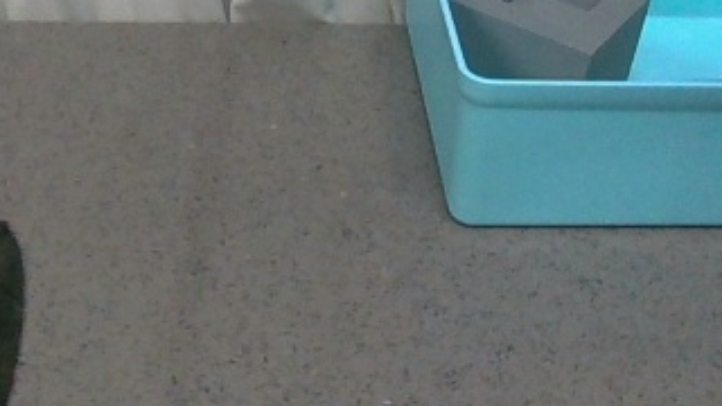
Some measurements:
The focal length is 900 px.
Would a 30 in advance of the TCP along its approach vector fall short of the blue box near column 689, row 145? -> no
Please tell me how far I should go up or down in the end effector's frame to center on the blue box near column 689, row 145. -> The up/down move of the end effector in its own frame that lines it up with the blue box near column 689, row 145 is 7.2 in down.
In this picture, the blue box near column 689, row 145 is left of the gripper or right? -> The lateral correction needed for the blue box near column 689, row 145 is to the right.
